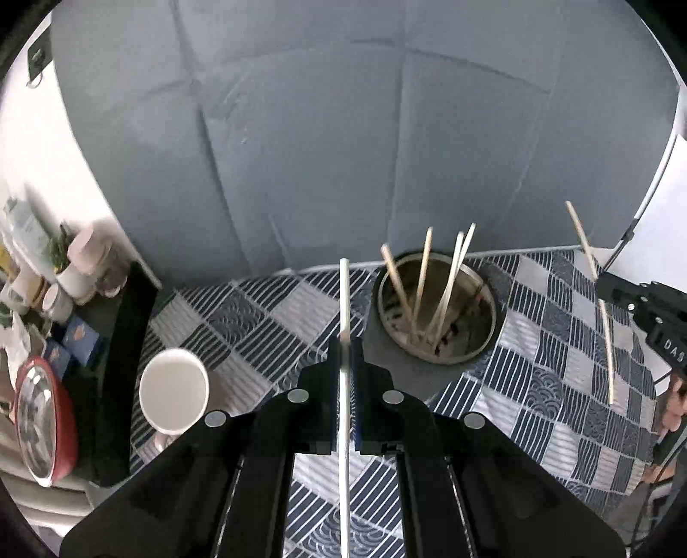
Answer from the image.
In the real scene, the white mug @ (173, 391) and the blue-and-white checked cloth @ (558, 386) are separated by 535 millimetres, point to point.
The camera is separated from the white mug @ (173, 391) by 245 millimetres.
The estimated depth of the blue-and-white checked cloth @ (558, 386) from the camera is 283 millimetres.
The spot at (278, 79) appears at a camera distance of 186 millimetres.
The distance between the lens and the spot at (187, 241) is 325 millimetres.
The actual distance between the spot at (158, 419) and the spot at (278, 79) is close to 366 millimetres.
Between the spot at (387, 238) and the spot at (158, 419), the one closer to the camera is the spot at (158, 419).
